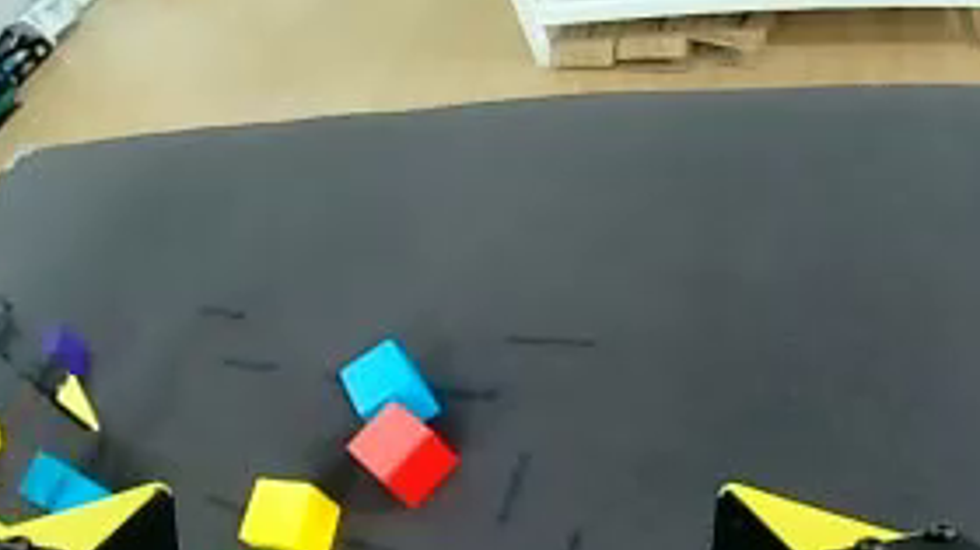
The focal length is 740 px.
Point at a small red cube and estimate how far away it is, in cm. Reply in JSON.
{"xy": [397, 446], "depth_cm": 30.2}
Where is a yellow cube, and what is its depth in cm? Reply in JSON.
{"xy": [288, 523], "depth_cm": 29.5}
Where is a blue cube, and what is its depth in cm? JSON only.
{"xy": [383, 376], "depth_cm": 33.1}
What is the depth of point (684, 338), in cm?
31.8
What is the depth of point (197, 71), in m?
2.642
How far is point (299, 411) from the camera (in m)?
0.377
